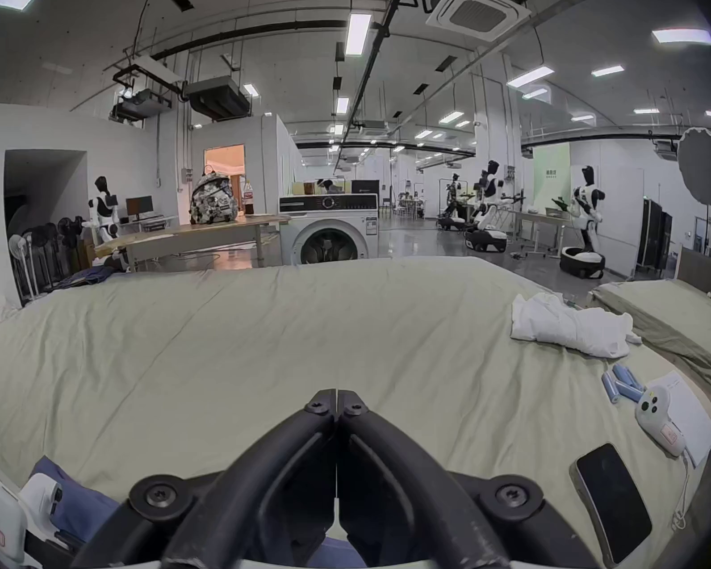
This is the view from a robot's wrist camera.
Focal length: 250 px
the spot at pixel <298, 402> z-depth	0.316 meters
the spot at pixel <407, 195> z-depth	7.195 meters
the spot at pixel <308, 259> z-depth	1.550 meters
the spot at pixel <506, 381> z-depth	0.334 meters
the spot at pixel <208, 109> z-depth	4.146 meters
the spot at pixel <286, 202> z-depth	1.389 meters
